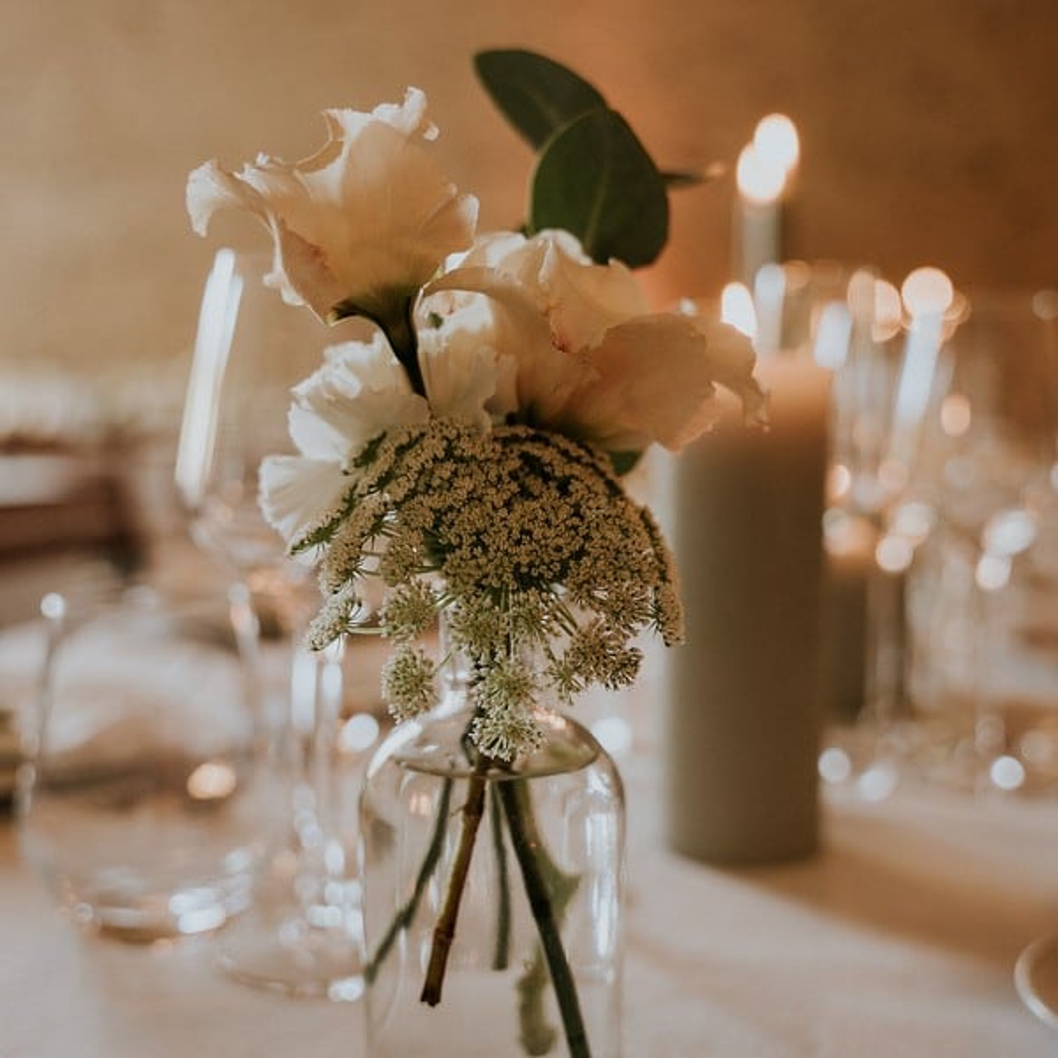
Looking at the glass tumbler near (x=149, y=762) and pixel (x=981, y=397), the camera sits closer to the glass tumbler near (x=149, y=762).
The wine glass near (x=286, y=598) has a depth from the camera of 68.0 centimetres.
The depth of the white pillar candle near (x=750, y=632) is 71.5 centimetres.
The distance from pixel (x=97, y=672) to the glass bud vase near (x=491, y=893) is 17.7 centimetres.
Relative to the camera, pixel (x=106, y=764) sits at a depth of 64.0 centimetres.
